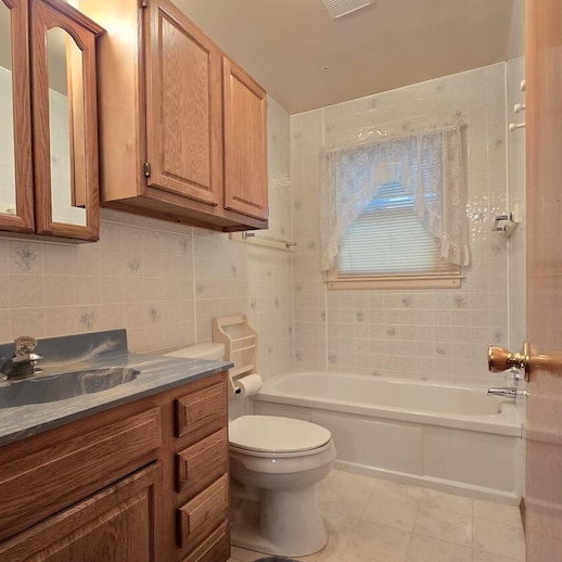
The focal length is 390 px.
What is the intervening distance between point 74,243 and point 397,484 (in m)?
2.05

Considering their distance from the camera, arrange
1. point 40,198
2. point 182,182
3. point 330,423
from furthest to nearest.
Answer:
point 330,423 > point 182,182 > point 40,198

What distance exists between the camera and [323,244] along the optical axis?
3034 mm

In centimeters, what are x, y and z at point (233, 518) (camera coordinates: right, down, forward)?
(-22, 112, 180)

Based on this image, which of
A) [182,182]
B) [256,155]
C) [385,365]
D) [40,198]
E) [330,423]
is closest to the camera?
[40,198]

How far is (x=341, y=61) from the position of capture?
245 centimetres

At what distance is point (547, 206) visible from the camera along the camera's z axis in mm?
575

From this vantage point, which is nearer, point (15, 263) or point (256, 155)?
point (15, 263)

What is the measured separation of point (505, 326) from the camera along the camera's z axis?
8.32 feet

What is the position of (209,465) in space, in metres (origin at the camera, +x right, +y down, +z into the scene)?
(-0.24, 0.62, 1.28)

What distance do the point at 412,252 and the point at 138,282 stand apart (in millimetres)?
1894

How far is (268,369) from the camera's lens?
2.80 meters

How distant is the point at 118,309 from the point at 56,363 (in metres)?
0.33

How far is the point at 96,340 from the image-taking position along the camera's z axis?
144cm

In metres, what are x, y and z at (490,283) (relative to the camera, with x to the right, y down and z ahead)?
(1.33, 0.02, 2.57)

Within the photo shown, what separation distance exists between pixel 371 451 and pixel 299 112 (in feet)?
8.19

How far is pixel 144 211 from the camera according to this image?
164 cm

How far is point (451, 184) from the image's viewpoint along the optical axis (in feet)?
8.65

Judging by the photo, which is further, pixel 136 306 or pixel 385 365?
pixel 385 365

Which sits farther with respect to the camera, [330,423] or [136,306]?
[330,423]

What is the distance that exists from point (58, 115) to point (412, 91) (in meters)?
2.34

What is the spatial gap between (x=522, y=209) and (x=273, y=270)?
1.56 metres

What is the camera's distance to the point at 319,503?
1976 mm
